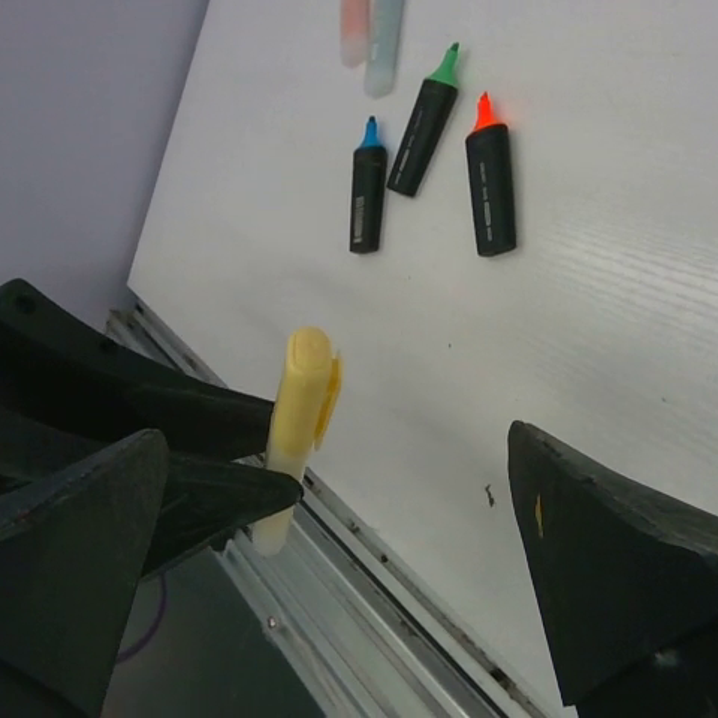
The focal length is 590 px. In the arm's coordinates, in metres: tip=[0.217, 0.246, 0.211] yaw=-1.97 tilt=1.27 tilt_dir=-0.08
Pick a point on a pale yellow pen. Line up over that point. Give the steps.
Pale yellow pen: at (308, 392)
Where the gripper would land: (639, 472)
Error right in the image ~ -0.028 m
Error up in the image ~ 0.018 m
Image right, in the arm's axes = (cos(yaw), sin(yaw)) = (cos(-1.97), sin(-1.97)) = (-0.389, -0.921)
Image up, in the arm's axes = (-sin(yaw), cos(yaw)) = (0.921, -0.389)
Move = error right * image right + error up * image up = -0.028 * (-0.389, -0.921) + 0.018 * (0.921, -0.389) = (0.027, 0.019) m
Target = tip + move = (0.217, 0.246) + (0.027, 0.019) = (0.244, 0.265) m
Distance to move = sqrt(0.027**2 + 0.019**2) = 0.033 m
Lined up to begin with (within 0.02 m)? 0.033 >= 0.02, so no
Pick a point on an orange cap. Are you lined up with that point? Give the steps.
Orange cap: at (488, 118)
Where the gripper would land: (639, 472)
Error right in the image ~ -0.049 m
Error up in the image ~ 0.205 m
Image right, in the arm's axes = (cos(yaw), sin(yaw)) = (cos(-1.97), sin(-1.97)) = (-0.389, -0.921)
Image up, in the arm's axes = (-sin(yaw), cos(yaw)) = (0.921, -0.389)
Move = error right * image right + error up * image up = -0.049 * (-0.389, -0.921) + 0.205 * (0.921, -0.389) = (0.208, -0.035) m
Target = tip + move = (0.217, 0.246) + (0.208, -0.035) = (0.425, 0.211) m
Distance to move = sqrt(0.208**2 + (-0.035)**2) = 0.211 m
Lined up (within 0.02 m)? 0.211 >= 0.02, so no
